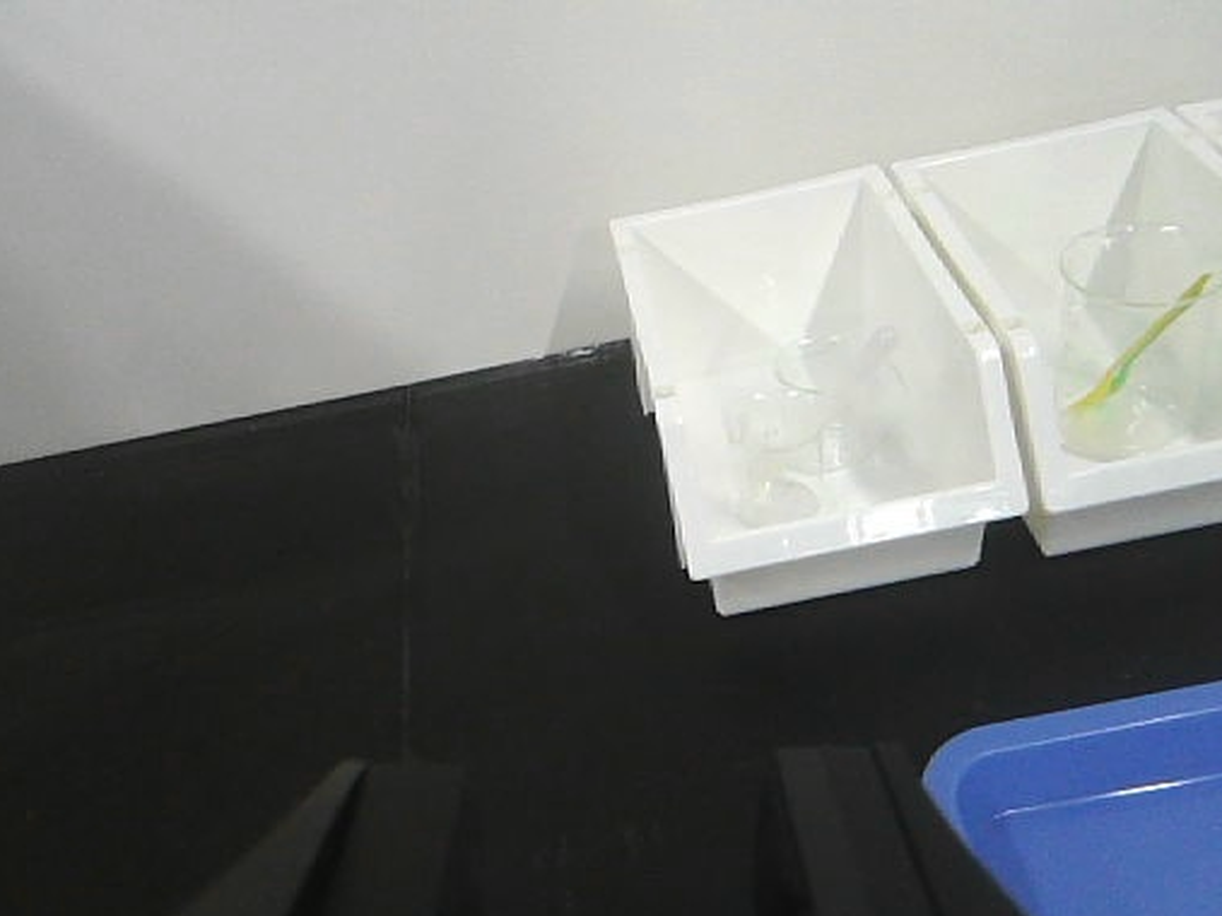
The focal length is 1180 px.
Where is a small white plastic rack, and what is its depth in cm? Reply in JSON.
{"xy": [736, 278], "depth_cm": 68.0}
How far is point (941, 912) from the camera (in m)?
0.09
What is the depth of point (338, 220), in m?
0.70
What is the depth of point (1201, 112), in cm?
64.4
